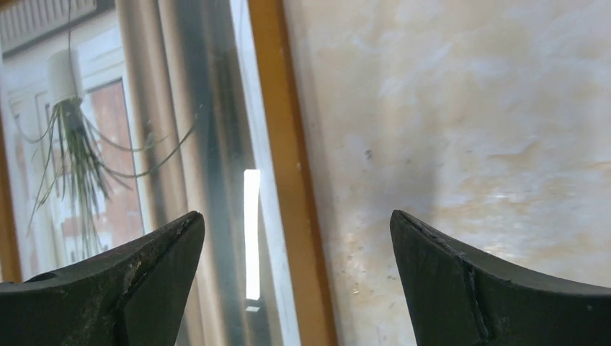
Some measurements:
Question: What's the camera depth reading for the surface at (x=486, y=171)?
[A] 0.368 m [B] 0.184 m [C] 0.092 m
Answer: [B] 0.184 m

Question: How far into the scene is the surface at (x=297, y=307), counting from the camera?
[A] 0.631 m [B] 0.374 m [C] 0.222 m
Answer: [C] 0.222 m

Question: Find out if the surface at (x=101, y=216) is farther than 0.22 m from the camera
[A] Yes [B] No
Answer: [A] Yes

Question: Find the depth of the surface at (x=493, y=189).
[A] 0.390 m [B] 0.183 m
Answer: [B] 0.183 m

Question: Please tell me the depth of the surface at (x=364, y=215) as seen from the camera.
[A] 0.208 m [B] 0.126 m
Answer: [A] 0.208 m

